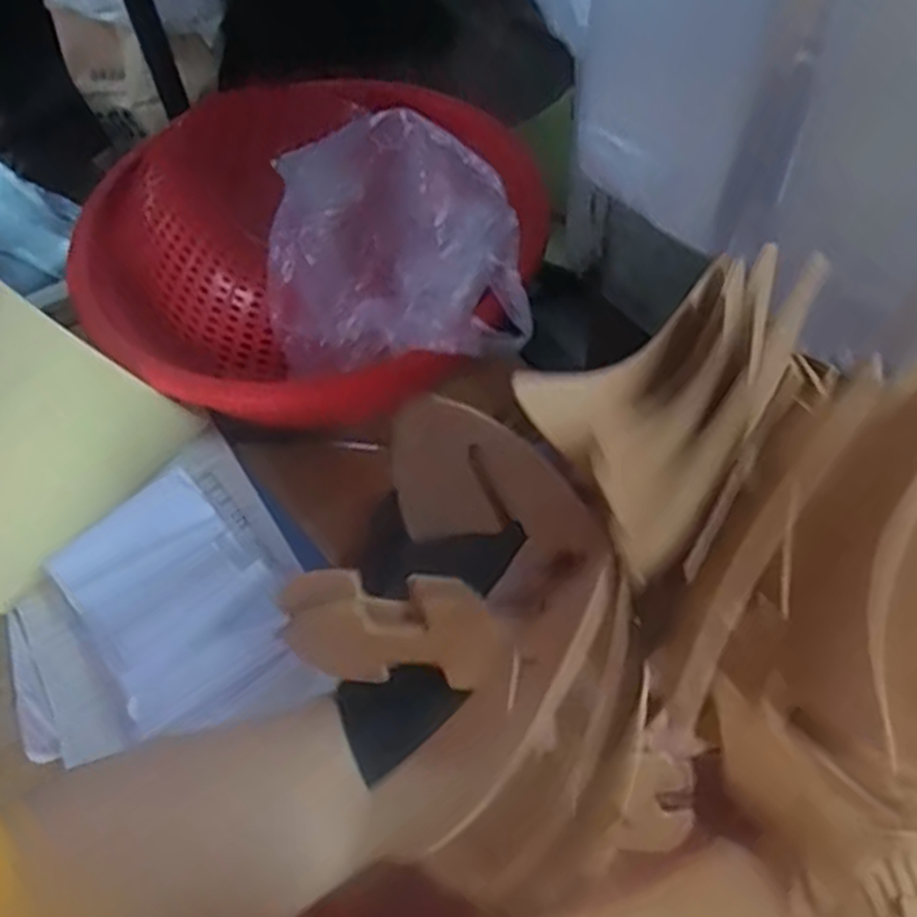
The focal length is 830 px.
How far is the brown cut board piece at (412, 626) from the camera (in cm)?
28.3
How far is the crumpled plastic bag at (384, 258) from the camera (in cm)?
60.3
